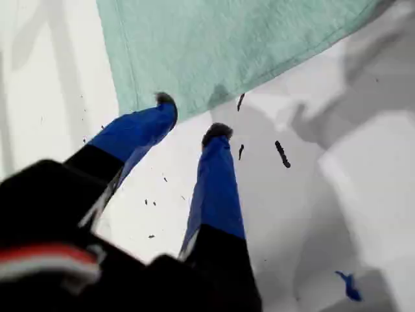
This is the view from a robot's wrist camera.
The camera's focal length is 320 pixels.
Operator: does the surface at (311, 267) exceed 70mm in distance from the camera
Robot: Yep
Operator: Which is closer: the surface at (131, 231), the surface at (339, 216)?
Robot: The closer one is the surface at (339, 216).
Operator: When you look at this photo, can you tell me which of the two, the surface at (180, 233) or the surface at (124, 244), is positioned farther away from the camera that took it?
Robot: The surface at (124, 244) lies farther out.
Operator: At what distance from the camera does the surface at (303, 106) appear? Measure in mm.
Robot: It's 161mm away.
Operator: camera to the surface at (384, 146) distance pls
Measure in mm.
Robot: The depth is 142mm.
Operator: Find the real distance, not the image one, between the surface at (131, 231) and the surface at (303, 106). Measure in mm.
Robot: Estimated: 166mm.
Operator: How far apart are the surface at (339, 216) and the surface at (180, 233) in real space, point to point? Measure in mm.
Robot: Roughly 110mm.
